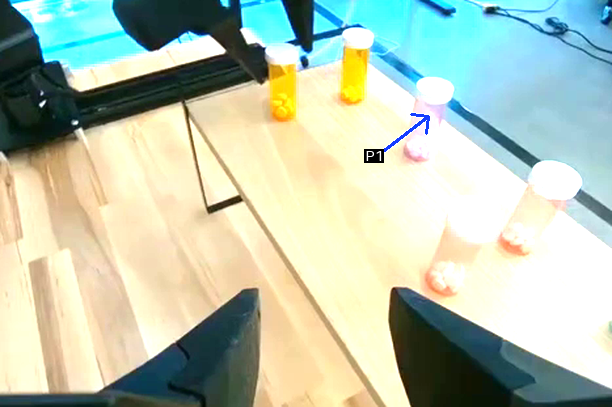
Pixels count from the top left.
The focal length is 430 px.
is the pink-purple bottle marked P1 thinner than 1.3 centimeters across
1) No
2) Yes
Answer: 1
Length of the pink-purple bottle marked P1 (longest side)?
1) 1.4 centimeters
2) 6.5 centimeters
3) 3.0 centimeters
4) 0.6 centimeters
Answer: 2
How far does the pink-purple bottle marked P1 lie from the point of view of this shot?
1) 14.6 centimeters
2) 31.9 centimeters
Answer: 2
